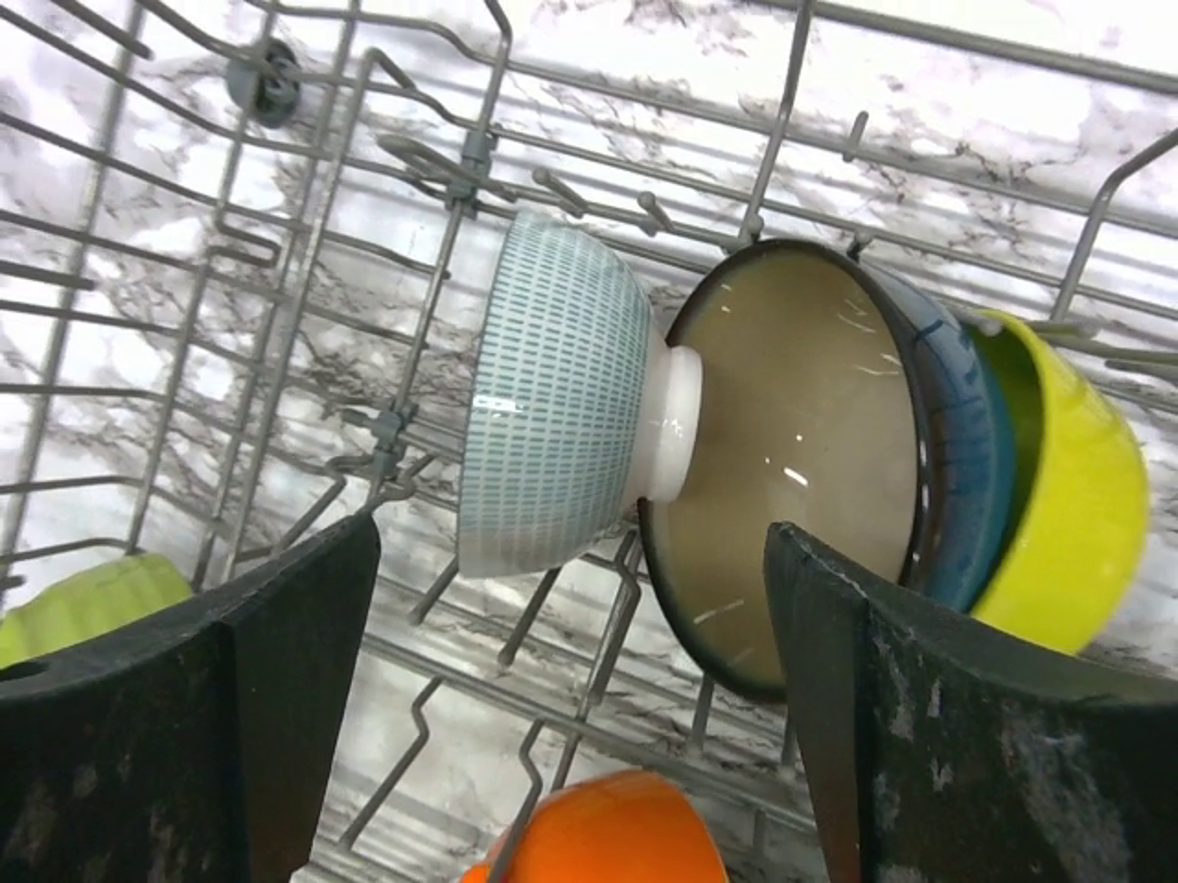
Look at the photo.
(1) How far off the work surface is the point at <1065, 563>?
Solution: roughly 0.129 m
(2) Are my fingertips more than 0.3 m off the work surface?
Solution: no
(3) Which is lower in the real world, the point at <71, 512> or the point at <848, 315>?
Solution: the point at <71, 512>
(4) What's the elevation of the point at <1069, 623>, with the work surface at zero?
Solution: roughly 0.120 m
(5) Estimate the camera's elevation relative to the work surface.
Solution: roughly 0.307 m
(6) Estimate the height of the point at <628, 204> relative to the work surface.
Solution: roughly 0.000 m
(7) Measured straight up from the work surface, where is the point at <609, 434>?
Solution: roughly 0.124 m
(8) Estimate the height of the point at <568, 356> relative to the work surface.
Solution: roughly 0.133 m
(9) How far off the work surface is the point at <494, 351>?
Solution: roughly 0.143 m
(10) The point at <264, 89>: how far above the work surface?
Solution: roughly 0.032 m
